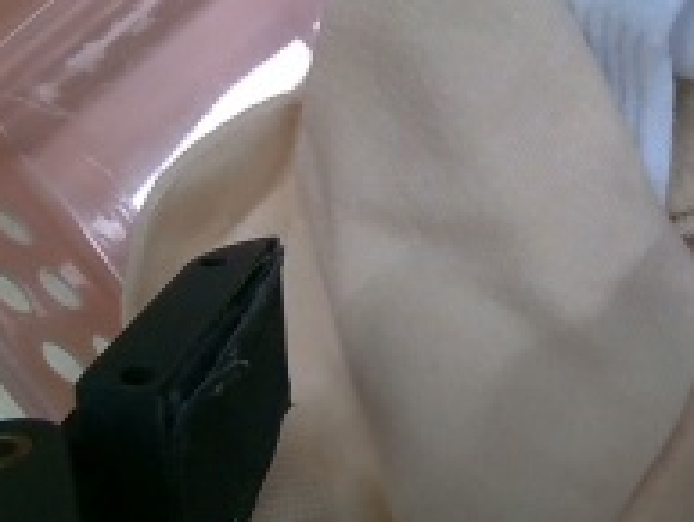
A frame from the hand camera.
Depth to the spot at pixel (526, 19), please.
a: 0.177 m
b: 0.102 m
b
Depth-wise, which is further back, the spot at pixel (462, 99) or the spot at pixel (692, 174)?
a: the spot at pixel (462, 99)
b: the spot at pixel (692, 174)
b
If I'm looking through this camera, how far away is the spot at pixel (613, 397)?
a: 0.096 m
b: 0.319 m
c: 0.143 m
d: 0.214 m
a
In the actual world, the spot at pixel (551, 135) is how far from the spot at pixel (613, 397)?
a: 0.068 m
b: 0.036 m
c: 0.129 m
b
Need depth of the spot at pixel (501, 462) from the camera.
a: 0.098 m
b: 0.045 m
a
How far back from the lens is the spot at pixel (508, 37)?
a: 0.102 m
b: 0.071 m
a
How much distance separates the camera from the spot at pixel (551, 135)?
a: 0.102 m
b: 0.057 m
a
